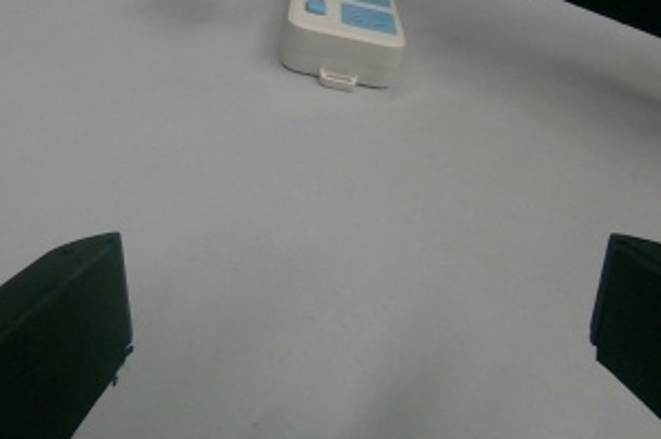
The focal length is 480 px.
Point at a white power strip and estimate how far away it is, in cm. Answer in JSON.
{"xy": [342, 34], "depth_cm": 27.2}
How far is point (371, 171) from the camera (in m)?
0.236
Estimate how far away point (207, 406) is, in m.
0.141
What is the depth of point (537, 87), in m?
0.344
